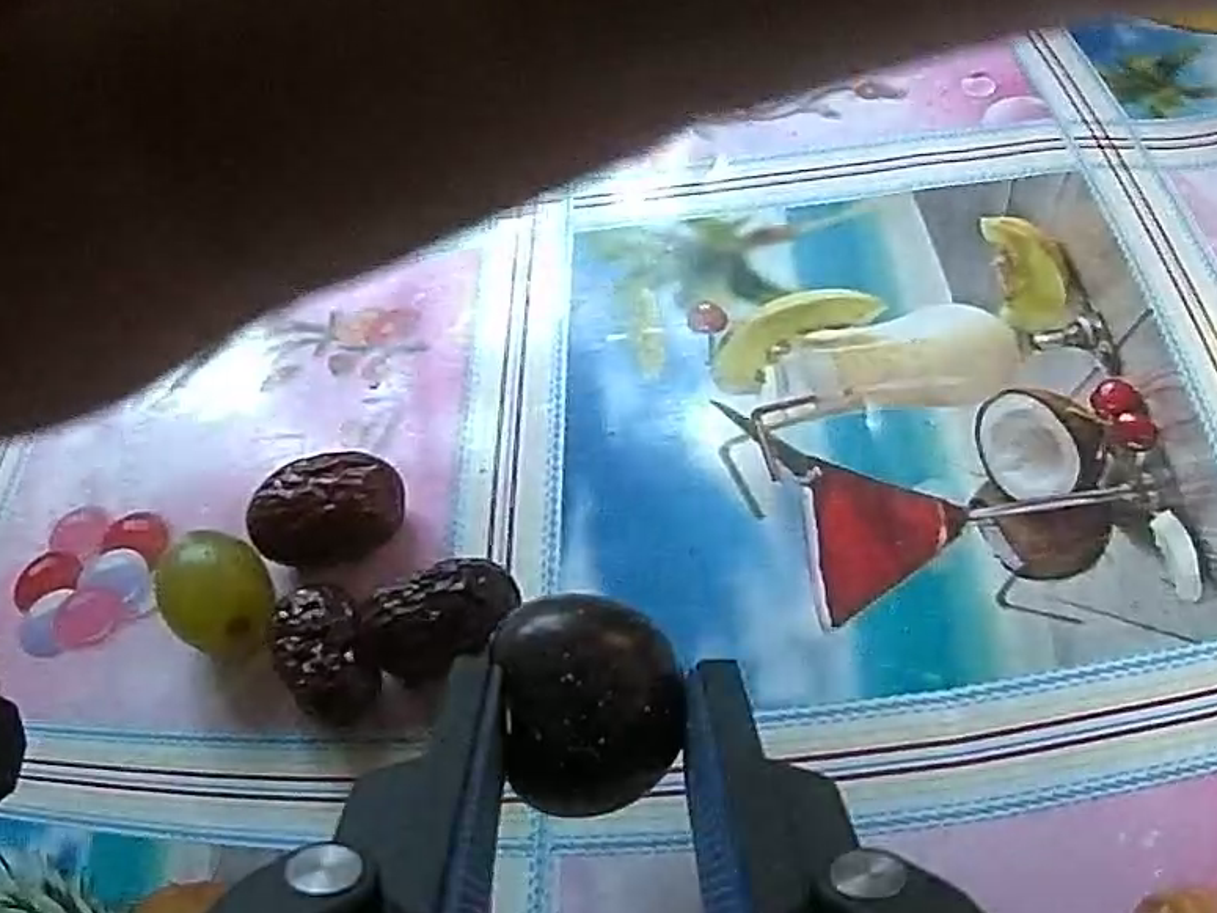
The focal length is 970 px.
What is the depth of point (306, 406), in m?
0.204
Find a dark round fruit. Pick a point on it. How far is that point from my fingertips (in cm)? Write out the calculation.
Where the fingertips would meet: pixel (595, 716), depth: about 12.9 cm
Dark round fruit: pixel (594, 693), depth: about 10.8 cm
Ahead = object depth - fingertip depth = 10.8 - 12.9 = -2.1 cm
Right of the fingertips: about 0.0 cm
Down from the fingertips: about -0.9 cm
Straight-line distance = sqrt(ahead^2 + right^2 + down^2) = sqrt((-2.1)^2 + 0.0^2 + (-0.9)^2) = 2.3 cm
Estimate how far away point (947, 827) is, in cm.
12.4
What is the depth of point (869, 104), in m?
0.227
